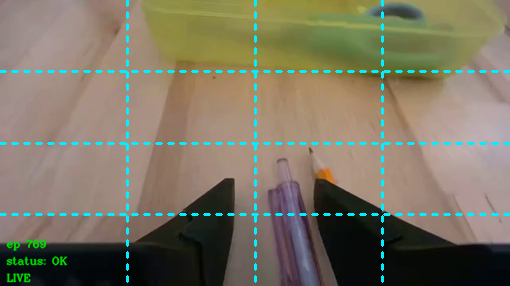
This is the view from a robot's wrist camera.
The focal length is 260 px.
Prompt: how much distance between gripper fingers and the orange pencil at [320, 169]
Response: 2.6 cm, roughly.

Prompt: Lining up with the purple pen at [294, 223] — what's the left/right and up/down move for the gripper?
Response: Needs 0.6 cm right and 1.2 cm down to point at the purple pen at [294, 223].

